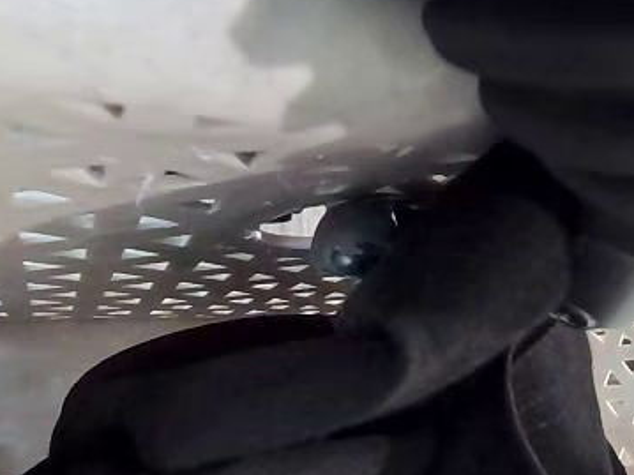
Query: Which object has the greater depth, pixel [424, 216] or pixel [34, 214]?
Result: It's pixel [34, 214].
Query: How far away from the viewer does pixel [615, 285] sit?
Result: It's 3.3 in away.
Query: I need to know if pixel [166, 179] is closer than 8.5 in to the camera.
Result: yes
